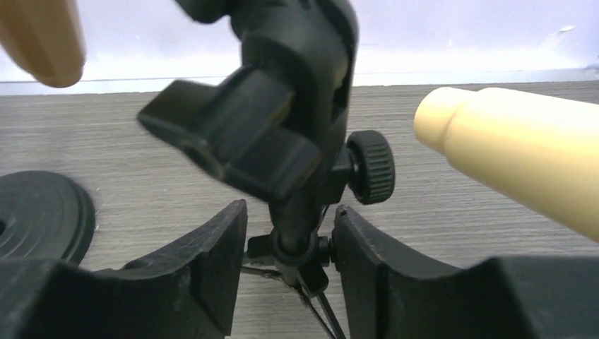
Q1. Report the depth value at the tripod stand located at (304, 70). No need to be exact.
A1. 5 cm

Q2. What's the spatial distance between the tripod stand located at (304, 70) and the spot at pixel (319, 210)? No need to be exact.
A2. 6 cm

Q3. Give the depth of the spot at pixel (575, 56) relative to the camera. No need to be exact.
A3. 34 cm

Q4. Out of the spot at pixel (113, 87) and the spot at pixel (187, 242), which is closer in?
A4. The spot at pixel (187, 242)

Q5. What's the z-distance of the spot at pixel (234, 238) from the camera? No need to be exact.
A5. 12 cm

Q6. Identify the one closer to the camera: the spot at pixel (330, 215) or the spot at pixel (319, 210).
A6. The spot at pixel (319, 210)

Q7. How far is the spot at pixel (69, 247) from where the picture was taken? No need to be exact.
A7. 22 cm

Q8. How far is it from the spot at pixel (113, 87) over to the spot at pixel (575, 56)? No need to be exact.
A8. 50 cm

